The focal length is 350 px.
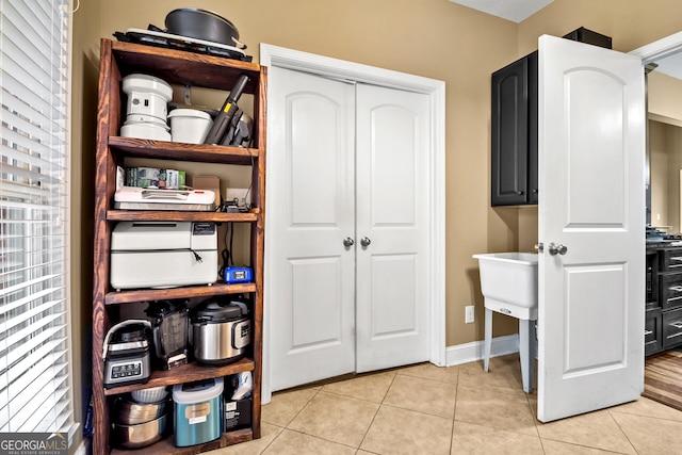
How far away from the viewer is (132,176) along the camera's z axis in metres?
1.73

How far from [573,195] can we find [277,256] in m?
1.69

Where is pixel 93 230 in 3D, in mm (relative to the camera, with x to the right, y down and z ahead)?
(-1150, 15, 1646)

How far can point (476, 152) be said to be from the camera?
269 centimetres

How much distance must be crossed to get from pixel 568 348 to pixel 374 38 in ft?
7.14

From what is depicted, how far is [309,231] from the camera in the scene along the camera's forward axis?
2238 mm

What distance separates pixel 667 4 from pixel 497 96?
972 millimetres

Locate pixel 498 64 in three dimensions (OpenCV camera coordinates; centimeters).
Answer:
(122, -127, 276)

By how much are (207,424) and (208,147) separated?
1242 millimetres

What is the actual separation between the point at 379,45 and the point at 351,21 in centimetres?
24

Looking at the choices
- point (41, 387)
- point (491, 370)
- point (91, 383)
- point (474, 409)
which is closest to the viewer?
point (41, 387)

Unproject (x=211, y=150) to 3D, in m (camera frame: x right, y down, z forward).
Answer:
(-0.58, -0.35, 1.59)

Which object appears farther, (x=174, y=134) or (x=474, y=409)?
(x=474, y=409)

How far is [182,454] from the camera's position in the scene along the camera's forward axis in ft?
5.09

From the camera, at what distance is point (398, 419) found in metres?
1.88

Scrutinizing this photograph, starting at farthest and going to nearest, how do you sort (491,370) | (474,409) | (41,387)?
(491,370) → (474,409) → (41,387)

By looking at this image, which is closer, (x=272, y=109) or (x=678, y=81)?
(x=272, y=109)

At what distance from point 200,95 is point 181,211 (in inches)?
29.0

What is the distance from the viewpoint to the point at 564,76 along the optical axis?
6.18 feet

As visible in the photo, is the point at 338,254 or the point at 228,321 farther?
the point at 338,254

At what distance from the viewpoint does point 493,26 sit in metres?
2.74

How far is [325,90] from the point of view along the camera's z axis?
2266 millimetres

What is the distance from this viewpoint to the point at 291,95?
7.15 feet
